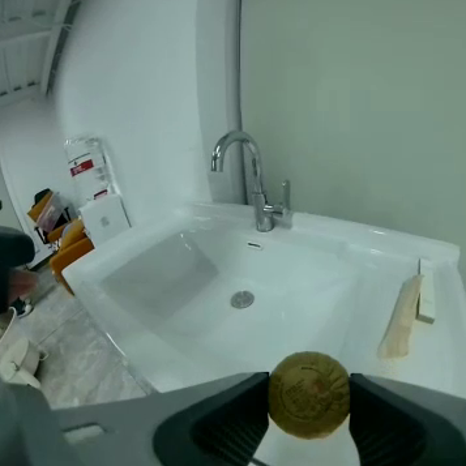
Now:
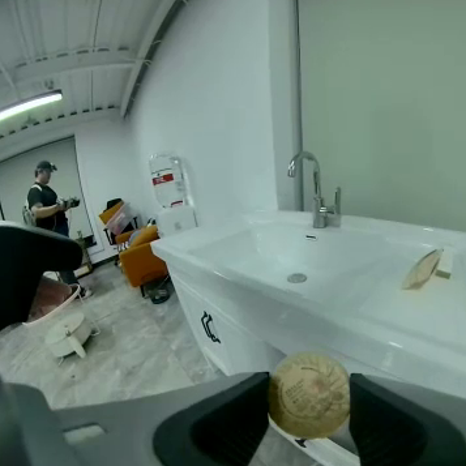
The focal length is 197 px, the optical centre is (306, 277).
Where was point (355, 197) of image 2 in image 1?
[308, 191]
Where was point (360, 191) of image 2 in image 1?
[316, 178]
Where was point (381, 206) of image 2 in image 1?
[342, 199]
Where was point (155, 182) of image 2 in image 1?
[74, 172]
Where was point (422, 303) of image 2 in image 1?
hidden
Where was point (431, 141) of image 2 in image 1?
[411, 121]
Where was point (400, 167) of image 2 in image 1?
[367, 151]
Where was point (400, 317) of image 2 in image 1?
hidden
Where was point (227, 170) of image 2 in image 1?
[150, 152]
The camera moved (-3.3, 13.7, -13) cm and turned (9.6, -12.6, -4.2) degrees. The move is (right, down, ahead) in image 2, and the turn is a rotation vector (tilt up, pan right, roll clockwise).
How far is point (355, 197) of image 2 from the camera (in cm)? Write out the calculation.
In image 1: (308, 191)
Lens distortion: too large to triangulate
Depth ≈ 74.5 cm
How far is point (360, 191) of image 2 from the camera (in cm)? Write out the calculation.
In image 1: (316, 178)
Lens distortion: too large to triangulate
Depth ≈ 72.0 cm
